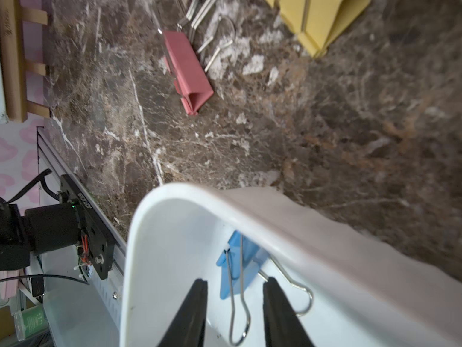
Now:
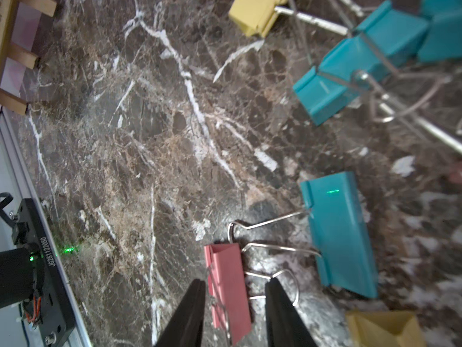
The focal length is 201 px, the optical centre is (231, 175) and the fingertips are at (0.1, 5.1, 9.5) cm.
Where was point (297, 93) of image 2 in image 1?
out of view
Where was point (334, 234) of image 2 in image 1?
out of view
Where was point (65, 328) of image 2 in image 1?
[107, 244]
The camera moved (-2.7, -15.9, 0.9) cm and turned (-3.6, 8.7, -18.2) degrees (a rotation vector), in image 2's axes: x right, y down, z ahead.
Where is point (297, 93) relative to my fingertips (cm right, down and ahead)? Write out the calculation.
Same point in image 1: out of view, so can't triangulate
Estimated depth: about 11.2 cm
Right of the camera: about 3.7 cm
Down from the camera: about -4.3 cm
From the fingertips = (right, down, depth) - fingertips = (3.7, -4.3, 11.2) - (0.1, 5.1, 9.5) = (3.6, -9.4, 1.7) cm
Would closing now pinch that exact spot? no
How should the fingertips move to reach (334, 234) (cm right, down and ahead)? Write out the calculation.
Same point in image 1: out of view, so can't triangulate
Estimated depth: about 9.6 cm
Right of the camera: about 4.9 cm
Down from the camera: about 2.6 cm
From the fingertips = (right, down, depth) - fingertips = (4.9, 2.6, 9.6) - (0.1, 5.1, 9.5) = (4.8, -2.5, 0.1) cm
Would closing now pinch that exact spot? no
